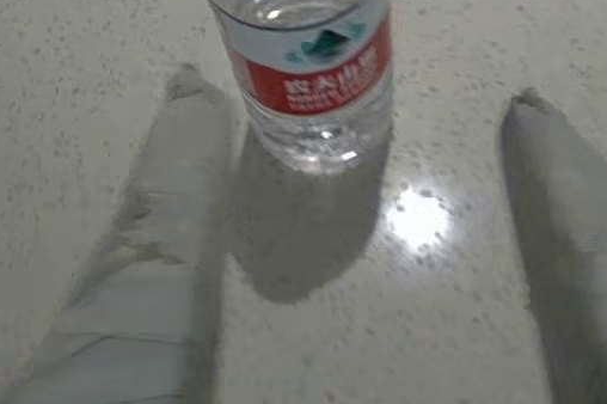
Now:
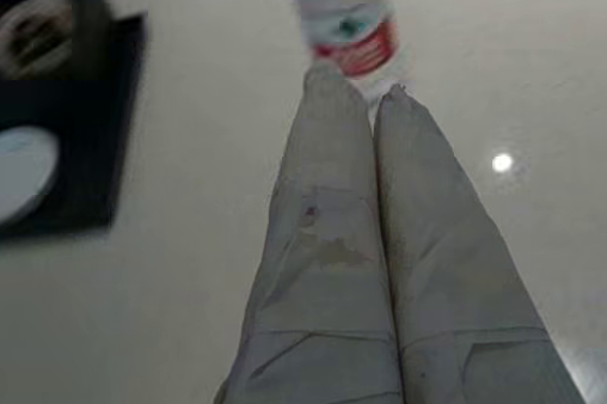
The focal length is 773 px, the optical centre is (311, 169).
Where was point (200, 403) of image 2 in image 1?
out of view
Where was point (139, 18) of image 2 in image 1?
out of view
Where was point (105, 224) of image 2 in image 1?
out of view
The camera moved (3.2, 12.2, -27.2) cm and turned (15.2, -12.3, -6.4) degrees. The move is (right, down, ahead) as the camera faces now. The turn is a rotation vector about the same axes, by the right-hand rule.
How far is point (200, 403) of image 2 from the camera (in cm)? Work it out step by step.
Same point in image 1: out of view, so can't triangulate
Depth ≈ 48.5 cm
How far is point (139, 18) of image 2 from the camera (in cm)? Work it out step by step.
Same point in image 1: out of view, so can't triangulate
Depth ≈ 74.0 cm
